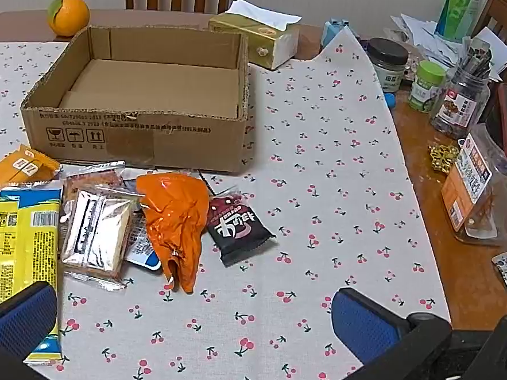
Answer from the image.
With respect to the cherry-print cloth at (326, 180), the black packet is positioned to the left in the frame.
For the cardboard box at (144, 95) to end up where the tissue box at (272, 48) is, the camera-frame move is 0.195 meters to the right, 0.093 meters up and 0.063 meters forward.
the depth move for the tissue box at (272, 48) to reach the black packet, relative to the camera, is closer
the on-screen vertical direction for getting the cardboard box at (144, 95) to the cherry-print cloth at (326, 180) is down
Along the image's vertical axis, the black packet is displaced from the cardboard box at (144, 95) in this direction: down.
